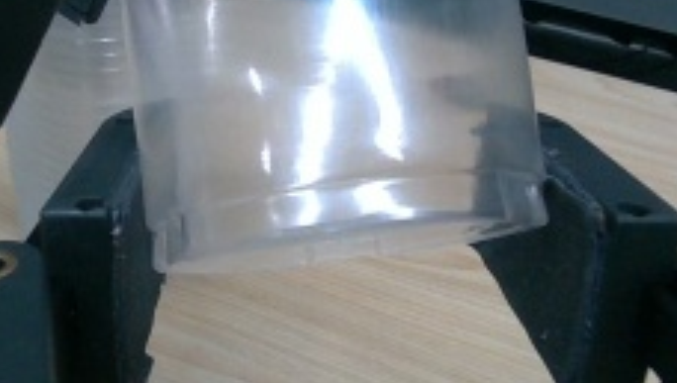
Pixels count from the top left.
Question: Estimate how far from the lens the cup at (x=334, y=48) is. Tell me briefly.
Answer: 72 millimeters.

Question: distance camera the spot at (x=449, y=283)
Tell me briefly.
Answer: I'd say 291 millimeters.

Question: Measure the cup at (x=334, y=48) to the spot at (x=271, y=60), straight line. Tell me briefly.
Answer: It comes to 7 millimeters.

Question: please estimate depth for the spot at (x=126, y=313)
Tell me briefly.
Answer: The depth is 72 millimeters.

Question: distance camera the spot at (x=672, y=331)
Tell me briefly.
Answer: 75 millimeters.

